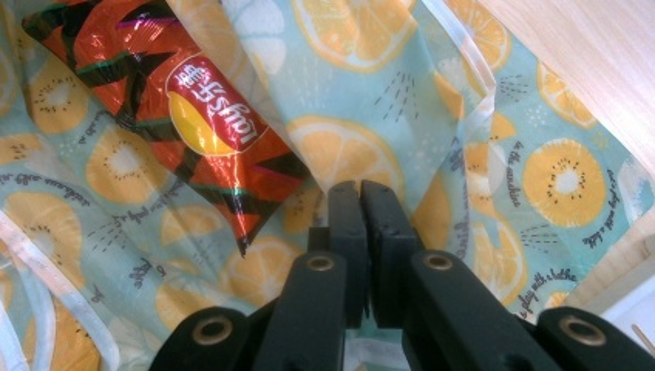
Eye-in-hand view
### Is it pixel <606, 28> or pixel <411, 243> that's closer to the camera?
Looks like pixel <411, 243>.

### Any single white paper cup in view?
No.

### Which is nearest the camera out of pixel <339, 257> and pixel <570, 296>?
Pixel <339, 257> is the nearer one.

